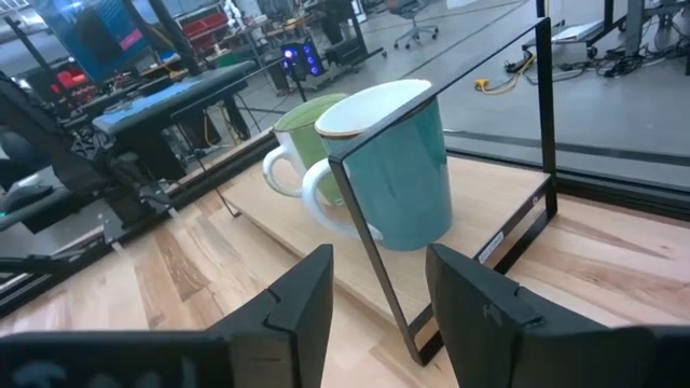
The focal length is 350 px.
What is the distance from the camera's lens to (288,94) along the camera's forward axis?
4755mm

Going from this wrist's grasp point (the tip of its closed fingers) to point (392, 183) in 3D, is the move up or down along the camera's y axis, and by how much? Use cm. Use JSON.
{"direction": "up", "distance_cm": 2.8}

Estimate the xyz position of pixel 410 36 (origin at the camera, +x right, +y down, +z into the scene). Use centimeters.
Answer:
(90.1, -223.3, 488.4)

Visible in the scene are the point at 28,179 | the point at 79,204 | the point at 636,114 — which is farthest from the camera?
the point at 636,114

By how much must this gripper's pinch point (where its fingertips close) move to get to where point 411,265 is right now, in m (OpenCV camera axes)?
(0.043, 0.038, 0.175)

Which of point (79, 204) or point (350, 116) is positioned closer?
point (350, 116)

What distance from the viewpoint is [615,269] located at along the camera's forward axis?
0.269 metres

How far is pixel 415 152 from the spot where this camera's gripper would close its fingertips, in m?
0.159

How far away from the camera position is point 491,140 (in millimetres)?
2166

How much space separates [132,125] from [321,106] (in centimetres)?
75.9

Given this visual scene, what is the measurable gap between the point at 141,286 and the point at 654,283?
1.854 ft

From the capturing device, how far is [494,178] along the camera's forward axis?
34.2cm

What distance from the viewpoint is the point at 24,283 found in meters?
0.587

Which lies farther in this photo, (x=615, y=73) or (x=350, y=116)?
(x=615, y=73)

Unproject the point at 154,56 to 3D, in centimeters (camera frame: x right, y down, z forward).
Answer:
(-46.2, -33.6, 84.0)

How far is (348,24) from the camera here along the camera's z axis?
14.790 ft

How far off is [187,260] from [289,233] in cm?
21.1

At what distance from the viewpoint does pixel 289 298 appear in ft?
0.229

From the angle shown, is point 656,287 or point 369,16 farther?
point 369,16

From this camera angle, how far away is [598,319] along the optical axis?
0.243 metres

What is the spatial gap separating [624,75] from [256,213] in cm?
275.4

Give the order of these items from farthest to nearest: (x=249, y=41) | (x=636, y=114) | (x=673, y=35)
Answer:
(x=249, y=41), (x=673, y=35), (x=636, y=114)

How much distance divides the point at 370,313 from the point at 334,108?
183 mm

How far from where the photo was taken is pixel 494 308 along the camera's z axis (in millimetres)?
66

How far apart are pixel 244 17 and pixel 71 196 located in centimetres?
417.0

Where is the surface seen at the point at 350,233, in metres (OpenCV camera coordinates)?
(0.004, 0.030, 0.281)

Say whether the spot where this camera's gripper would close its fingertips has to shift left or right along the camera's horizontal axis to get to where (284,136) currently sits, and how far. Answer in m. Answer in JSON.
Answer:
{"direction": "left", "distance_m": 0.071}
